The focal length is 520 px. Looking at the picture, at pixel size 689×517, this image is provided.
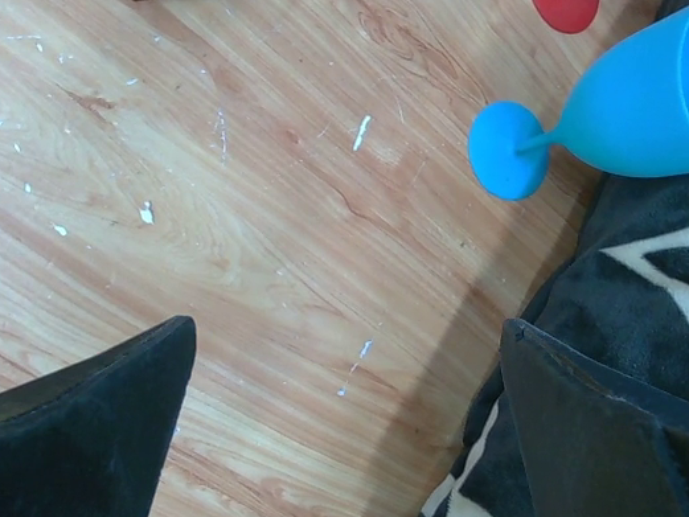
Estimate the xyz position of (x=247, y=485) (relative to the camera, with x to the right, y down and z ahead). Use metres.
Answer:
(-0.058, 0.137, 0.311)

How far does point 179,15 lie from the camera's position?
30.1 cm

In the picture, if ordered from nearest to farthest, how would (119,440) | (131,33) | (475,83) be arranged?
(119,440) → (131,33) → (475,83)

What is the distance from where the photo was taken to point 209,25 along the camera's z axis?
1.007 ft

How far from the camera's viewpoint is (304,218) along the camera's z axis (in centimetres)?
32.7

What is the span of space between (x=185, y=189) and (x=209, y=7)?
0.11 m

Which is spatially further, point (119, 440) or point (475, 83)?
point (475, 83)

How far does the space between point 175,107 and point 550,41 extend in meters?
0.29

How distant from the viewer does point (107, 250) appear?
11.25 inches

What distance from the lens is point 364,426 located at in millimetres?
339

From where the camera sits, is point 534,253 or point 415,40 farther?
point 534,253

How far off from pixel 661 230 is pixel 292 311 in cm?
21.6

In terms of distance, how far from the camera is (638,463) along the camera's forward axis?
0.239 feet

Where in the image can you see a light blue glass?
[649,95]

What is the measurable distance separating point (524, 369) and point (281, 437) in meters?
0.23

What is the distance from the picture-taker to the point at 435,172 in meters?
0.36

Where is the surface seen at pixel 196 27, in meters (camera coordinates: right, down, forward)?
(-0.086, -0.135, 0.304)

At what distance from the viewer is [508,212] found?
384 millimetres
